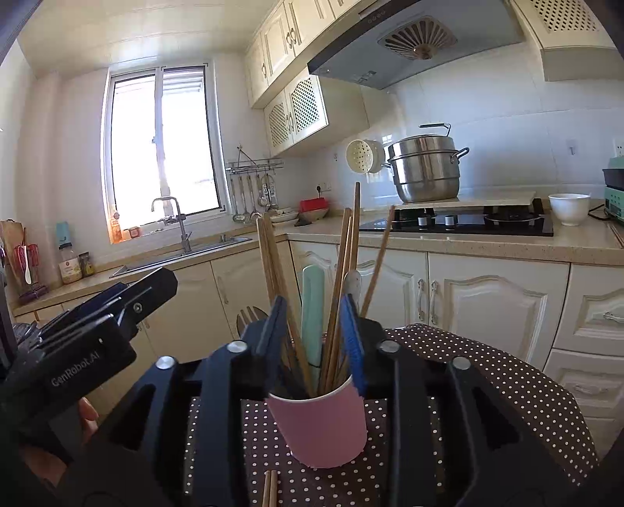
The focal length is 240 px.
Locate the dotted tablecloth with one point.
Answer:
(507, 374)

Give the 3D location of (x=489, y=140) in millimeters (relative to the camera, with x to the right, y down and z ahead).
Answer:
(774, -439, 783)

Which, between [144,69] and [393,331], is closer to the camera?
[393,331]

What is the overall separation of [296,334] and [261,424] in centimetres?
13.7

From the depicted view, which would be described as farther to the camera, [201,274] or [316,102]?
[316,102]

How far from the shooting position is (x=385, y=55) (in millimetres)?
816

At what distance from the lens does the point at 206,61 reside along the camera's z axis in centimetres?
148.5

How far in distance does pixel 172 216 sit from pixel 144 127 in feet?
2.473

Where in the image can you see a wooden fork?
(250,316)

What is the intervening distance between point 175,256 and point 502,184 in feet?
6.020

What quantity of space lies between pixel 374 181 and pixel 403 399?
59.11 inches

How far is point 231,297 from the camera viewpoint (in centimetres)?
112.2

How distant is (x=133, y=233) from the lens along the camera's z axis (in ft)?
4.291

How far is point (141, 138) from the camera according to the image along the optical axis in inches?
52.31

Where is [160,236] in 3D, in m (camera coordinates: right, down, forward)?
(-1.034, -0.030, 1.390)

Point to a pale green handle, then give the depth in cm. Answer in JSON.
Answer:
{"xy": [313, 312], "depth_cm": 20.5}

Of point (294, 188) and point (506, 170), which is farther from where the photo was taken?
point (294, 188)

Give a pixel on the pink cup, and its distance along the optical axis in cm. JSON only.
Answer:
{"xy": [324, 425], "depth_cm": 13.5}

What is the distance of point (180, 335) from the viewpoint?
0.970 m

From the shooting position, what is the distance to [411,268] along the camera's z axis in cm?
67.0

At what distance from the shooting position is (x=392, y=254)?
28.45 inches
